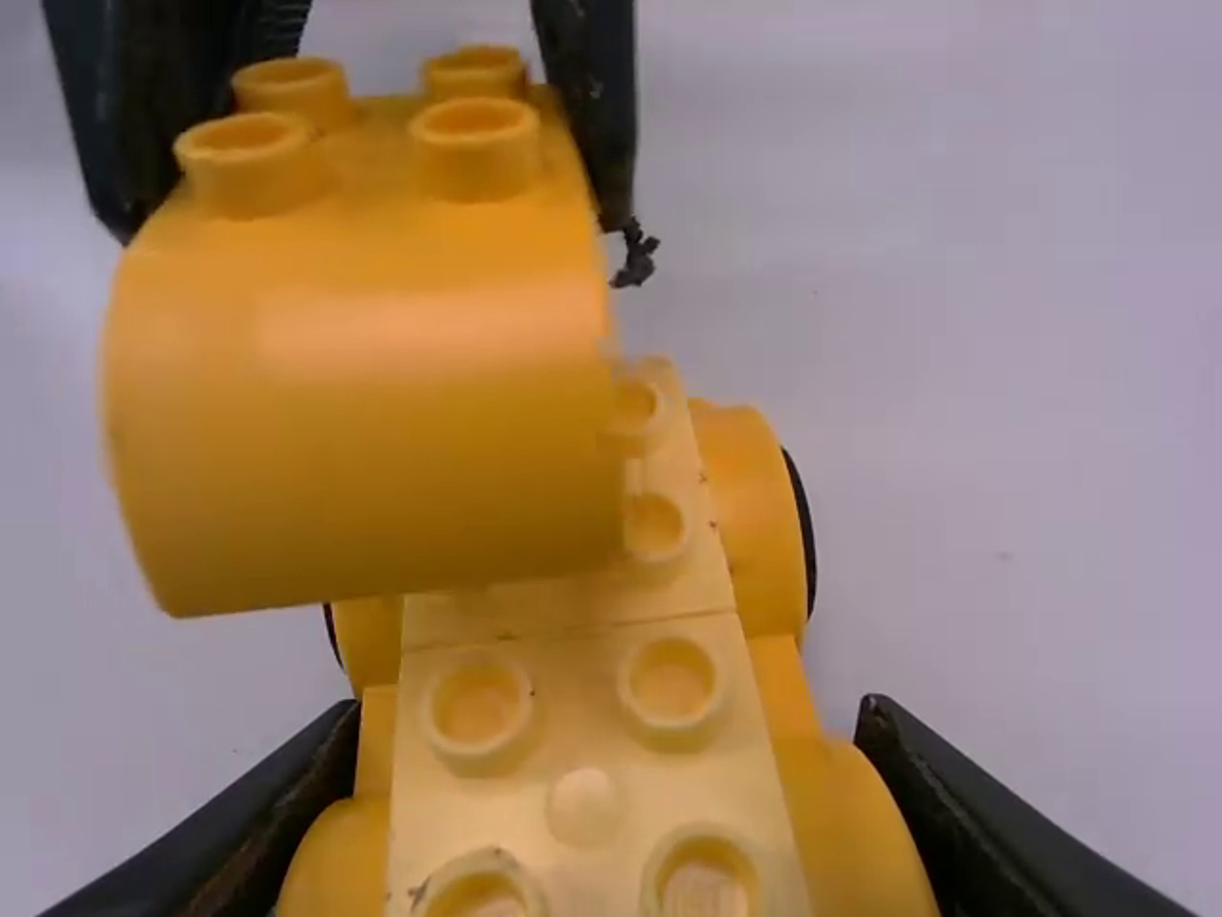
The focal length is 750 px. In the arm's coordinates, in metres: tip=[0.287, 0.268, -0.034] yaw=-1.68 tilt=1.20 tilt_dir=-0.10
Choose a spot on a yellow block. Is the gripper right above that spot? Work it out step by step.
Yellow block: at (358, 352)
Going straight down, the gripper lands at: (618, 742)
Gap right in the picture: about -0.015 m
Gap up in the picture: about -0.002 m
Picture right, in the arm's axes = (cos(yaw), sin(yaw)) = (cos(-1.68), sin(-1.68)) = (-0.109, -0.994)
Picture up, in the arm's axes = (-sin(yaw), cos(yaw)) = (0.994, -0.109)
Move = gap right * picture right + gap up * picture up = -0.015 * (-0.109, -0.994) + (-0.002) * (0.994, -0.109) = (0.000, 0.015) m
Goal = tip + move = (0.287, 0.268) + (0.000, 0.015) = (0.287, 0.283) m
Distance to move = sqrt(0.000^2 + 0.015^2) = 0.015 m
Lined up (within 0.02 m)? 0.015 < 0.02, so yes
